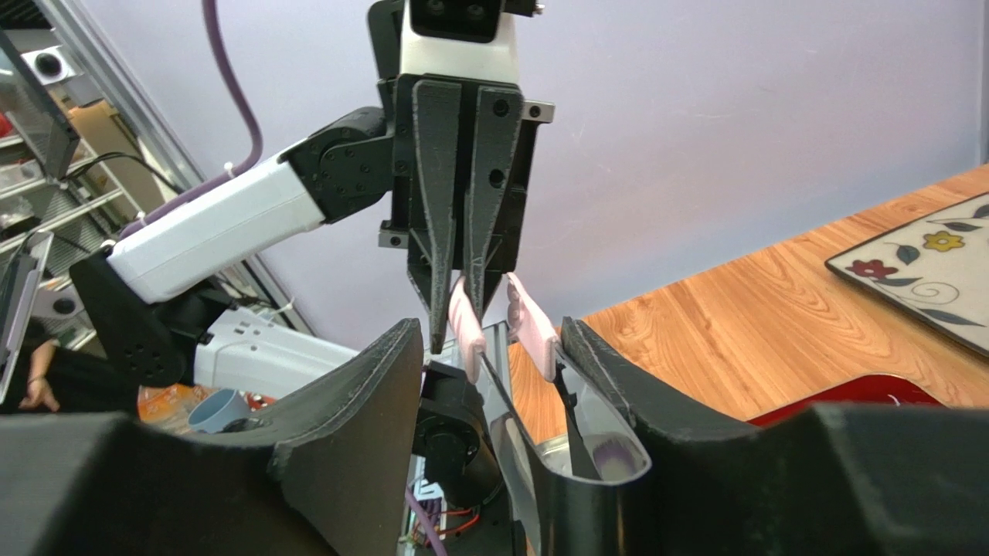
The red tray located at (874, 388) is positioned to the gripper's right.
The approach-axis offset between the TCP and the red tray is 117 mm.
